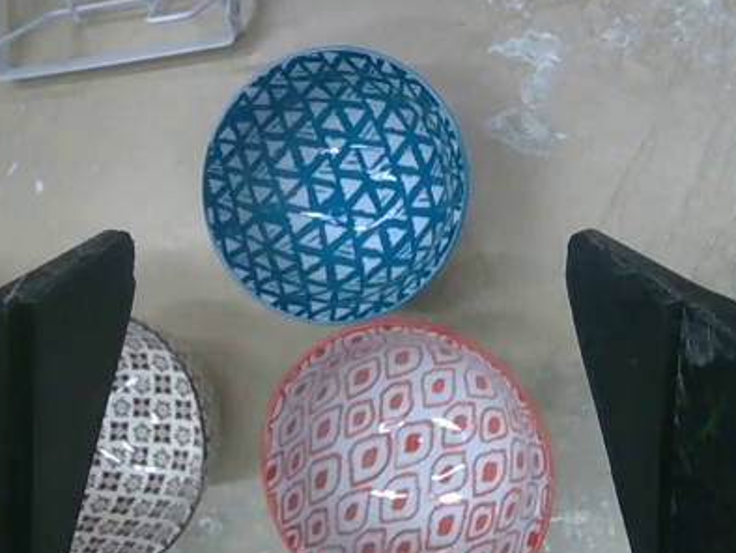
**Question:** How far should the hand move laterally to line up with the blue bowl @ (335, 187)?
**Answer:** Left by 0.3 inches.

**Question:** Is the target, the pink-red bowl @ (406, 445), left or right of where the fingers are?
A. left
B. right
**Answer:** B.

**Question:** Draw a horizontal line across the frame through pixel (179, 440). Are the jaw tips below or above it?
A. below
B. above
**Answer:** B.

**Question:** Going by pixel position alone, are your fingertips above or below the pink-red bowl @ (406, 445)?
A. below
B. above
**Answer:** B.

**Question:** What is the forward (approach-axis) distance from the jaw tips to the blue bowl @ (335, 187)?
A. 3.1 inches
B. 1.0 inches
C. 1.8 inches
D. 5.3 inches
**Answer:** D.

